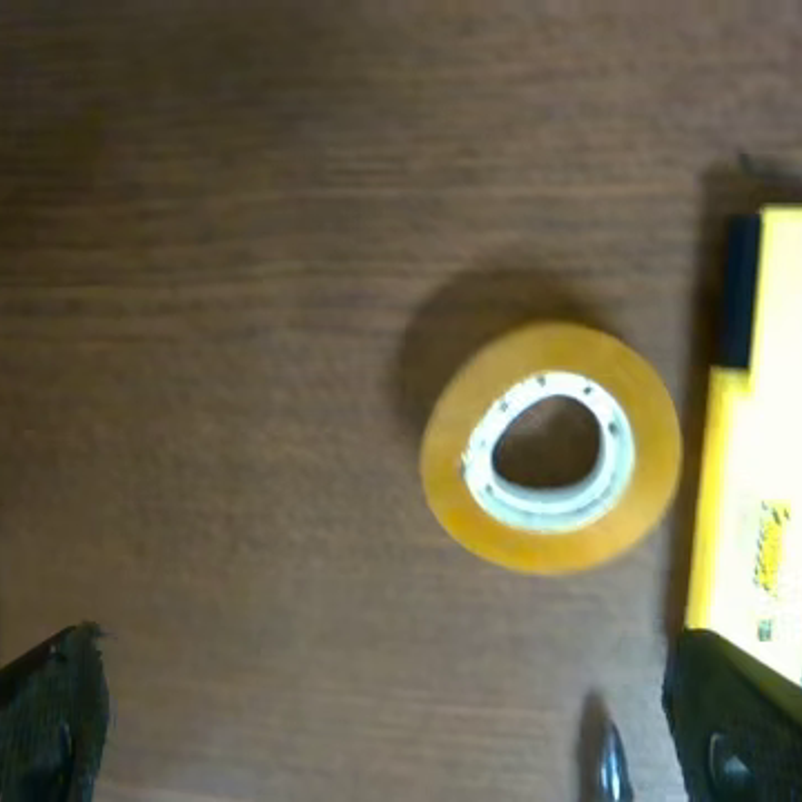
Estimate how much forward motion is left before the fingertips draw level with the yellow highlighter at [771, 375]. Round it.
Still 7 centimetres.
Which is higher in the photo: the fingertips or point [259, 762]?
The fingertips are higher in the photo.
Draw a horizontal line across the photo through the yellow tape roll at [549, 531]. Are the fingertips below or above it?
In the photo, the fingertips are below the yellow tape roll at [549, 531].
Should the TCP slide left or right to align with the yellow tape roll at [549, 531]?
Right.
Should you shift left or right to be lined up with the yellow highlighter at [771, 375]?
The answer is right.
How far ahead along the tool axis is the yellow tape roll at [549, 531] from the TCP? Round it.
6 centimetres along the approach axis.
